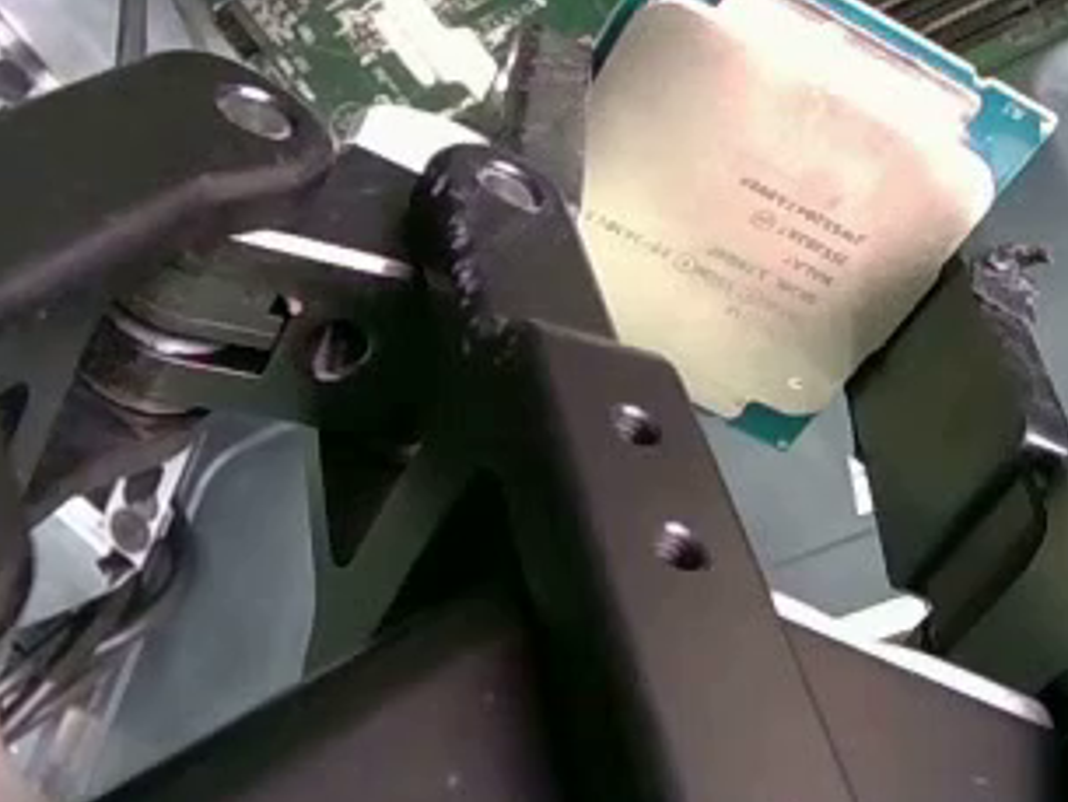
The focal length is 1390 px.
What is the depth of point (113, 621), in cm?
32.2
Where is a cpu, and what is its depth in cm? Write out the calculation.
Location: (775, 194)
Edges: (589, 93), (925, 287)
Apparent size = sqrt((925 - 589)^2 + (287 - 93)^2) = 388 px
Physical size ≈ 4.1 cm
Distance from the camera = focal length * physical size / apparent size = 1390 * 4.1 / 388 = 14.7 cm
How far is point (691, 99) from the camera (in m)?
0.14
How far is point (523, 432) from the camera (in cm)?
8.6
